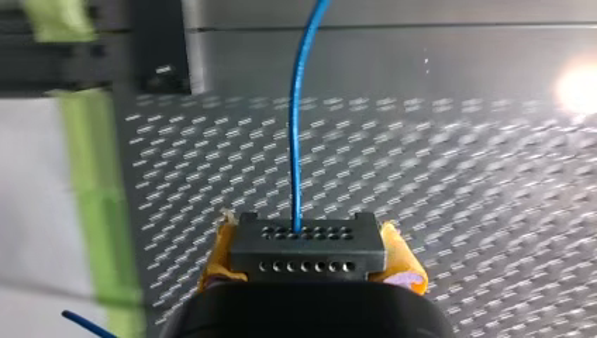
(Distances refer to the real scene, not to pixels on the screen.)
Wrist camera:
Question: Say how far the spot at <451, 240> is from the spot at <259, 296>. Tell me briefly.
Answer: Looks like 28.8 centimeters.

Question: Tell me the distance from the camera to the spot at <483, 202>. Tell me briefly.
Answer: Close to 32.2 centimeters.

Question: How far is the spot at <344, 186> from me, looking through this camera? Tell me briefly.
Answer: The spot at <344, 186> sits about 34.2 centimeters away.

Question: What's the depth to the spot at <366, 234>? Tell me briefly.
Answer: Depth: 11.8 centimeters.

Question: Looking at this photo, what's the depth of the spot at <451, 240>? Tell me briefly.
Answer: 33.6 centimeters or so.

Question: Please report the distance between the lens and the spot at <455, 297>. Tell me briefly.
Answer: Close to 34.9 centimeters.

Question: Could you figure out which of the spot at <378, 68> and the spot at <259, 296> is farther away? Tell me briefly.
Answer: It's the spot at <378, 68>.

